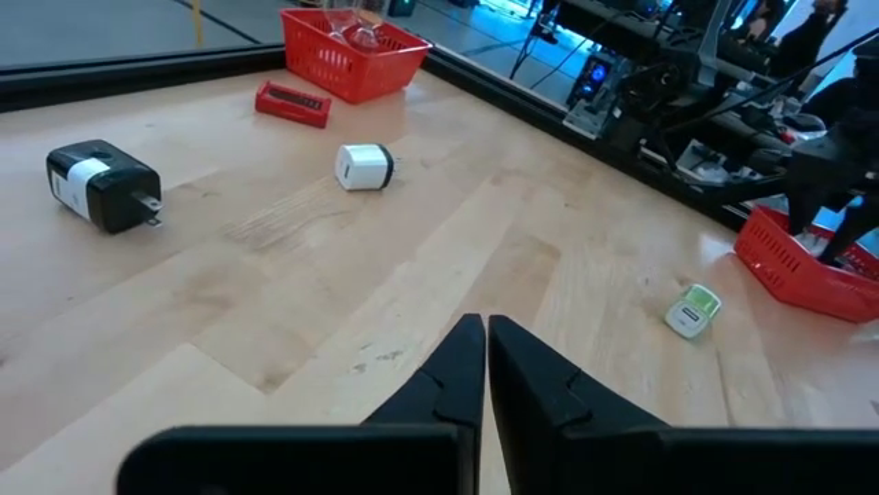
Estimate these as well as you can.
Input: What does the green-and-white plug measure lengthwise? [cm]
Output: about 4.2 cm
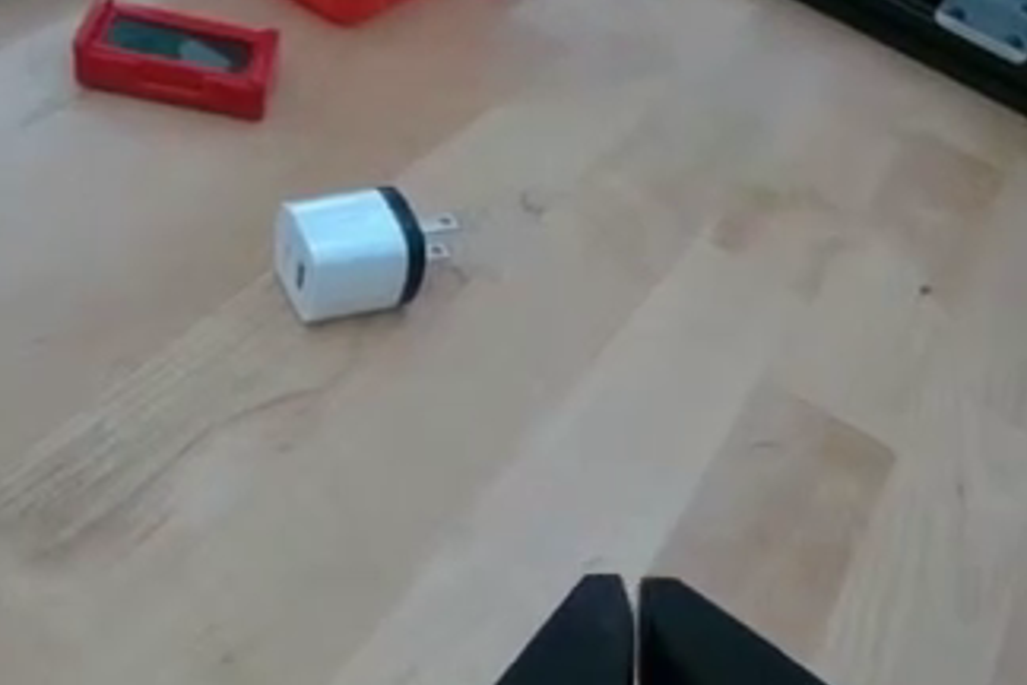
Input: What does the white plug adapter measure lengthwise? [cm]
Output: about 4.5 cm
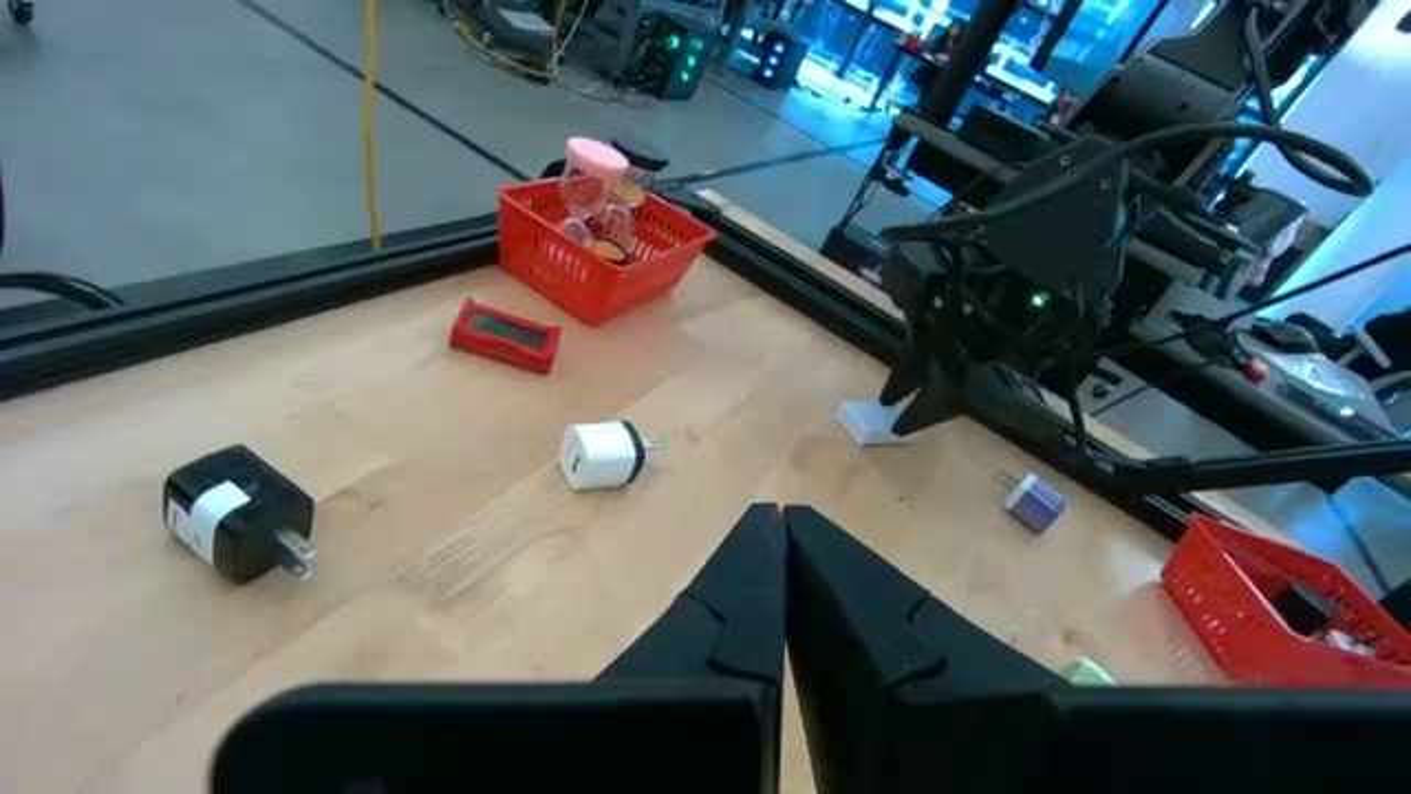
Input: What does the black plug at (234, 512) measure lengthwise? [cm]
Output: about 5.8 cm
